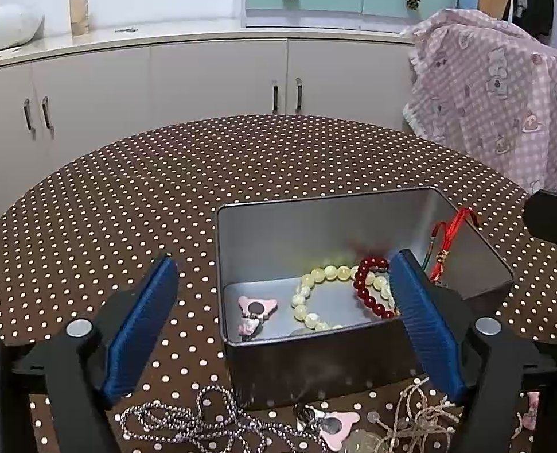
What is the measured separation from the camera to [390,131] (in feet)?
1.471

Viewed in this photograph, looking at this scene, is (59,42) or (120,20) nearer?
(59,42)

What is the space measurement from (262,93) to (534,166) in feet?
2.397

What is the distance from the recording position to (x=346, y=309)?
8.58 inches

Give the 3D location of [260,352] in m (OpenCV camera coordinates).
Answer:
(-0.007, 0.048, 0.129)

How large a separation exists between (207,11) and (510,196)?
123.3 cm

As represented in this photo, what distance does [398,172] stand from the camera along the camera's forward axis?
362mm

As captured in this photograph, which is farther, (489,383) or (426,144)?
(426,144)

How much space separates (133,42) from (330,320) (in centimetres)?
87.6

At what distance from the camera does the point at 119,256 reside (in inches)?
9.79

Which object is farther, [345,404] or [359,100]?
[359,100]

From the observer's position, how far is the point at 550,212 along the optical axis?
4.09 inches

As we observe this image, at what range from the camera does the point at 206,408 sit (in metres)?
0.163

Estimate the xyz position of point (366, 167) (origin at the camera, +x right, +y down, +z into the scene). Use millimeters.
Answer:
(95, -61, 369)

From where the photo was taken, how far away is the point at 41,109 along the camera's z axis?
81.7cm

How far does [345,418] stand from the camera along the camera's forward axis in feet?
0.510

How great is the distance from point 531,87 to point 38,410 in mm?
920
